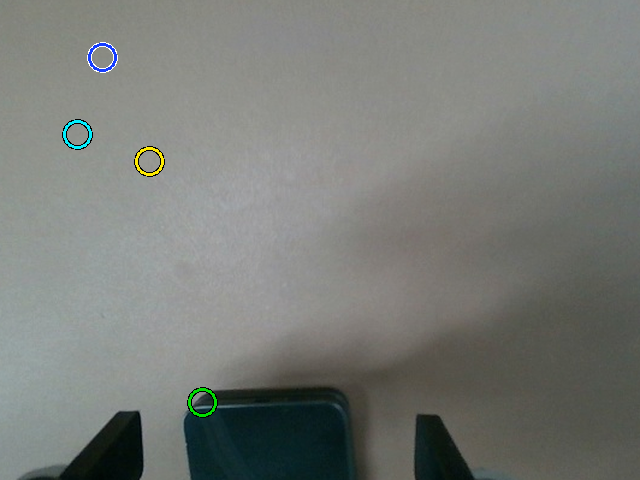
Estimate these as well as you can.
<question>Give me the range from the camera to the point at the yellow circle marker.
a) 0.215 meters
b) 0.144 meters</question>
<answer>a)</answer>
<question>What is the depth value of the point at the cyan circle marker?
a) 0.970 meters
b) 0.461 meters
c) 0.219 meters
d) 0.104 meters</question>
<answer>c)</answer>
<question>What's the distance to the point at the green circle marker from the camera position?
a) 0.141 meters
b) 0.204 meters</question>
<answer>b)</answer>
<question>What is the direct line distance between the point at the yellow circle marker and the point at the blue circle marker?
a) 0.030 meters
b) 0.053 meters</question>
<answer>b)</answer>
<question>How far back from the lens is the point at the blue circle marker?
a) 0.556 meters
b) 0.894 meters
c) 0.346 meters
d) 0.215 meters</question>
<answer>d)</answer>
